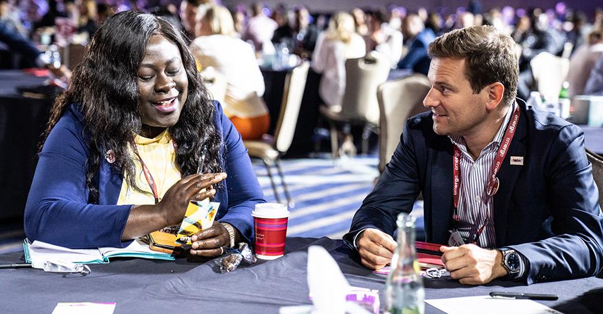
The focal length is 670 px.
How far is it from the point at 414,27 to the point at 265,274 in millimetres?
7761

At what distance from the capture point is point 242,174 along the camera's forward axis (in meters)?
1.90

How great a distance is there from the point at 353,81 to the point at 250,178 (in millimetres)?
4149

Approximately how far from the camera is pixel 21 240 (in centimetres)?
392

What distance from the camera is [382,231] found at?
1747 millimetres

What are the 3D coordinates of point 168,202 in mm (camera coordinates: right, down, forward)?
(-294, 100, 1477)

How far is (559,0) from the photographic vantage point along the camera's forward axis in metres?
22.4

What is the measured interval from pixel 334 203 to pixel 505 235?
324 centimetres

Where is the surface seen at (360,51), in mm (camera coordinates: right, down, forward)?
(643, -1139, 7258)

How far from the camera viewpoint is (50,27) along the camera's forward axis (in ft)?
35.3

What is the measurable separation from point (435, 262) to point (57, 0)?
1677 cm

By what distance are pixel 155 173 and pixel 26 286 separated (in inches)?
21.3

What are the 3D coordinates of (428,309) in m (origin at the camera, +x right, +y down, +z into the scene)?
(0.24, 0.29, 1.26)

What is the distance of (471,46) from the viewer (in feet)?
5.81

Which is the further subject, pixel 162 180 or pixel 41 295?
pixel 162 180

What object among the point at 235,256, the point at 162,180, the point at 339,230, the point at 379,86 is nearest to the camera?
the point at 235,256

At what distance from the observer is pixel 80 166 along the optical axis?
1676 mm

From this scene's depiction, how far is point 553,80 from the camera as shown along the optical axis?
19.6 ft

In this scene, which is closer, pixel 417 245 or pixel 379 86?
pixel 417 245

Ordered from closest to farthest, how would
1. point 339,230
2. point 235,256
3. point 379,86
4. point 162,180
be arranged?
point 235,256 → point 162,180 → point 379,86 → point 339,230

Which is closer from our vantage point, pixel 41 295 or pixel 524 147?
pixel 41 295

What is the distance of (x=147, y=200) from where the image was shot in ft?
5.78

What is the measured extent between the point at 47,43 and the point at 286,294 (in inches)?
255
